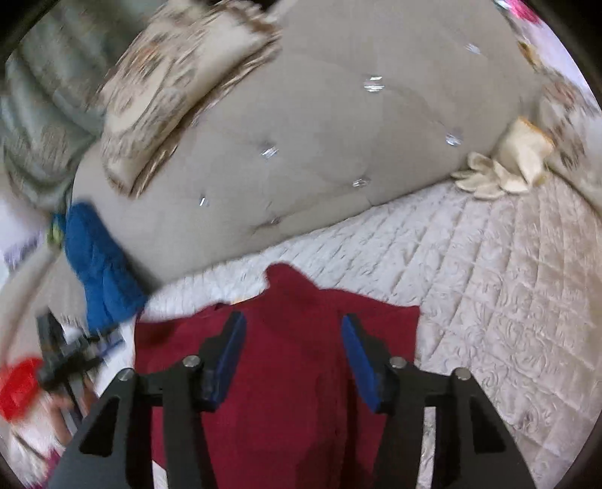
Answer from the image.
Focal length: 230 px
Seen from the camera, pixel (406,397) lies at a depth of 6 cm.
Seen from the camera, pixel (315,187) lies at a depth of 30 cm.
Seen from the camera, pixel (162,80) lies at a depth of 24 cm.
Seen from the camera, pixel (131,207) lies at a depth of 46 cm.
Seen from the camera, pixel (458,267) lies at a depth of 17 cm.
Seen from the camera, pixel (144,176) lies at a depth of 39 cm.
